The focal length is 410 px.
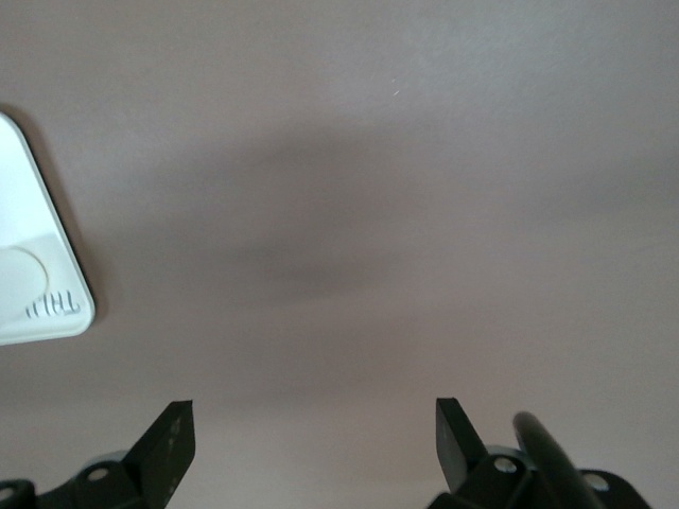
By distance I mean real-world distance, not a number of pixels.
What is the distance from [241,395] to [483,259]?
28.0cm

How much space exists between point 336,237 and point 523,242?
160 mm

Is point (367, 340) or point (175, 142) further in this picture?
point (367, 340)

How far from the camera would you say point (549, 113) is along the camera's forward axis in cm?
31.2

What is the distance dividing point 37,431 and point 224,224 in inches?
14.16

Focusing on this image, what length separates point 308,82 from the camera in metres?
0.321

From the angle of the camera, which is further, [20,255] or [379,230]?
[20,255]

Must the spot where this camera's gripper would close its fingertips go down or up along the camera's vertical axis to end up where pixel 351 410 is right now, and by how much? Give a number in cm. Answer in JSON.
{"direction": "down", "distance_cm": 10.1}

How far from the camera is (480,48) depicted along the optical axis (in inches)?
11.87

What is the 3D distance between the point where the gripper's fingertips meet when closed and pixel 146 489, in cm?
6.7

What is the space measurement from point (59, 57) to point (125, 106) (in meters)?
0.062

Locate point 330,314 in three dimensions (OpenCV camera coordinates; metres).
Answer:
(-0.011, 0.055, 0.389)

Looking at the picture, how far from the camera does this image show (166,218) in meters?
0.371

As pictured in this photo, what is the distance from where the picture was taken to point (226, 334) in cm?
40.7

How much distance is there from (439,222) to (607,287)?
0.522 feet

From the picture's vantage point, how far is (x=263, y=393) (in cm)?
42.8

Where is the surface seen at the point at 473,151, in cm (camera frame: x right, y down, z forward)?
(10.5, -8.4, 32.7)

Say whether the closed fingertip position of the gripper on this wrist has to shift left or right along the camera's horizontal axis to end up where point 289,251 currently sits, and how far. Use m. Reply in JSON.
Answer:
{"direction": "left", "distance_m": 0.037}

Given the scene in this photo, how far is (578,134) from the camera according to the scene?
315 mm

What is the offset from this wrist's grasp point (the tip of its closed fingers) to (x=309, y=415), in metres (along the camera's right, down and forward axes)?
(-0.024, 0.108, 0.268)

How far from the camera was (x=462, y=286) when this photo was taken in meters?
0.367

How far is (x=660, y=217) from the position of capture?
1.086ft

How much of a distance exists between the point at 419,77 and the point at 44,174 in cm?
33.8

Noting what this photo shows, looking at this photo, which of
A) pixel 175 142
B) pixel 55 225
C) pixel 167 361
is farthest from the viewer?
pixel 167 361

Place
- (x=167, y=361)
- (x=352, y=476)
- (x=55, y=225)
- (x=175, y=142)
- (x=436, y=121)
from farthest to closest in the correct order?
(x=352, y=476), (x=167, y=361), (x=55, y=225), (x=175, y=142), (x=436, y=121)

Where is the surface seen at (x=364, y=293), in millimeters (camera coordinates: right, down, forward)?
(21, 34, 378)

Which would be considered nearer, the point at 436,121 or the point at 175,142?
the point at 436,121
